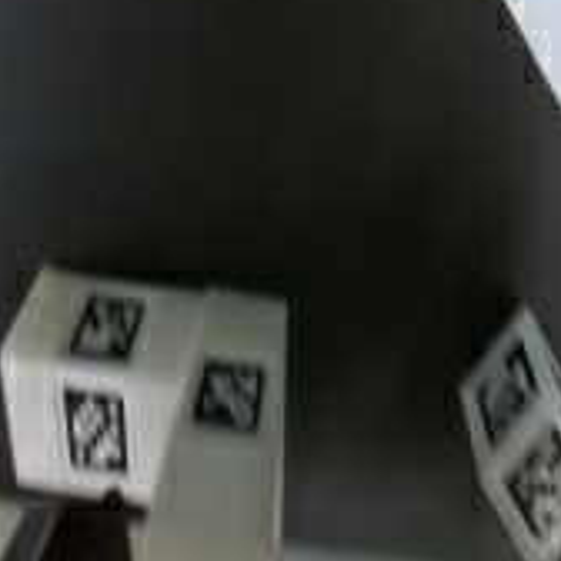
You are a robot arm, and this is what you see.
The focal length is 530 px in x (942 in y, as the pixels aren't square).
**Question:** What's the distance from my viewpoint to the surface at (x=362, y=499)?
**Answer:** 216 millimeters

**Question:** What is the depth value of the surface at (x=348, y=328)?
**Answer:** 198 millimeters

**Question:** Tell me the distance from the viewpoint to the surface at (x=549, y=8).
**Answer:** 162 millimeters

